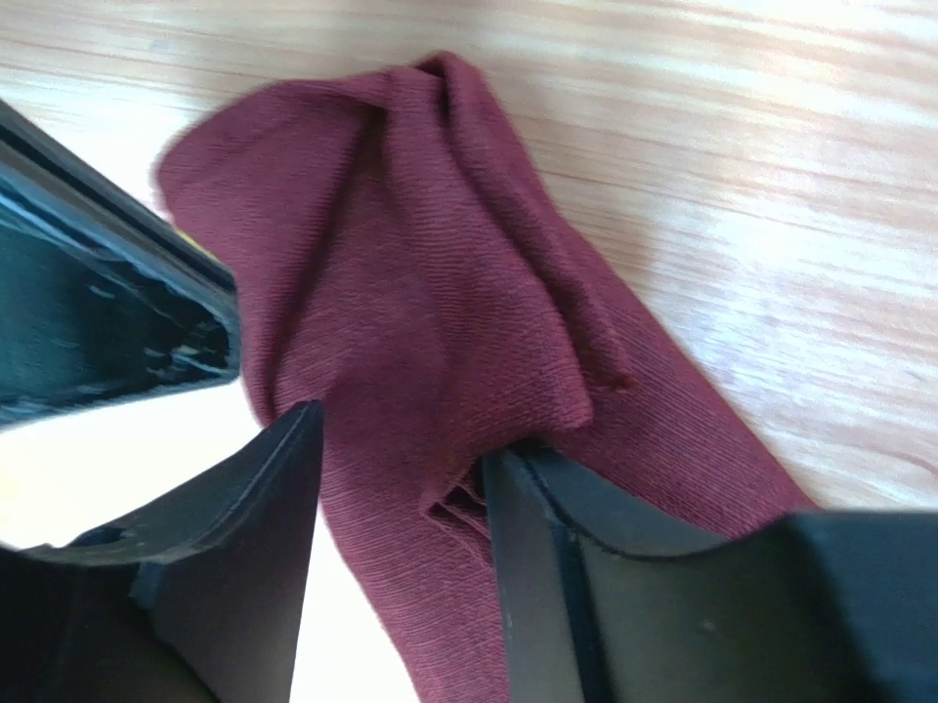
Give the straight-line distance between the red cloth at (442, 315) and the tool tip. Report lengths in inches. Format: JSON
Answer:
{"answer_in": 1}
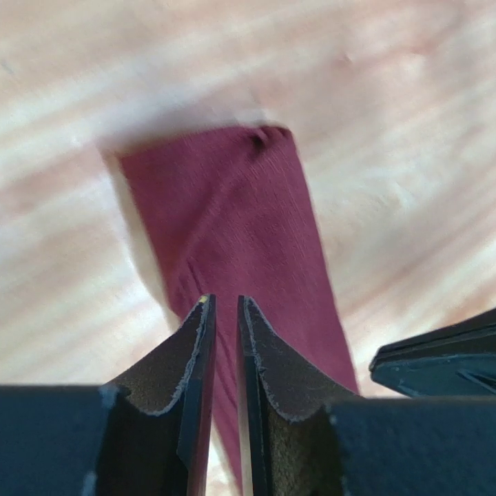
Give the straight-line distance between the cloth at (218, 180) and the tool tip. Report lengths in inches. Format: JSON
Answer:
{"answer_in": 3}
